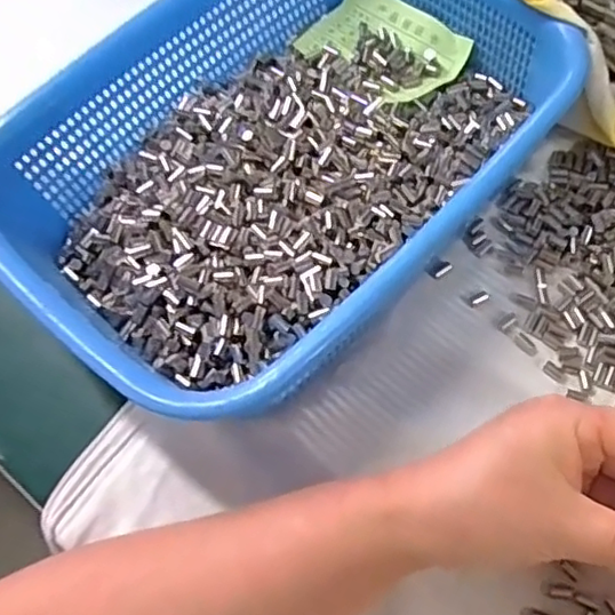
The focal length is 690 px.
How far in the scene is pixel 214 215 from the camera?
0.370 meters

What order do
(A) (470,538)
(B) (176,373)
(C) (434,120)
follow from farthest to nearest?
(C) (434,120), (B) (176,373), (A) (470,538)

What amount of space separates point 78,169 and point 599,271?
0.936 ft

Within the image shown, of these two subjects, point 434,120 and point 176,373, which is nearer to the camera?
point 176,373

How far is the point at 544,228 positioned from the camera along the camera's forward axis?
369 mm

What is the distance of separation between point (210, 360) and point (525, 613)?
7.41 inches

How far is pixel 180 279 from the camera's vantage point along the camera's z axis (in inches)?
13.90

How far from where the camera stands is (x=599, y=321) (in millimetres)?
342

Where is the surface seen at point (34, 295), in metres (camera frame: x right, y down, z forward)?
(-0.115, -0.004, 0.327)

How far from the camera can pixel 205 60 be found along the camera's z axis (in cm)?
42.5

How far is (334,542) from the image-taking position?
263 mm

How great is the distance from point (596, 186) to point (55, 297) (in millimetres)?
284

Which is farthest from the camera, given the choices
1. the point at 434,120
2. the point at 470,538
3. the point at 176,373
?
the point at 434,120

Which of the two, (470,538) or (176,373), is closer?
(470,538)

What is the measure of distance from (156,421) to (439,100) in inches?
9.27

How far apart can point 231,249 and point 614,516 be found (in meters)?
0.222

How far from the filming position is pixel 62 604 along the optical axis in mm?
273

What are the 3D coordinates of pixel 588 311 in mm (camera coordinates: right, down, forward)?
(148, 2, 346)

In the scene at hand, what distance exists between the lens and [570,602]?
28.7cm

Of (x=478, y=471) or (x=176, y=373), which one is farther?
(x=176, y=373)

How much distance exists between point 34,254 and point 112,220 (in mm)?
40

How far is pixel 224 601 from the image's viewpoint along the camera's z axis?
26.3 cm

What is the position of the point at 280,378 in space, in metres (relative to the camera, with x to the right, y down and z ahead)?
(-0.010, 0.029, 0.285)
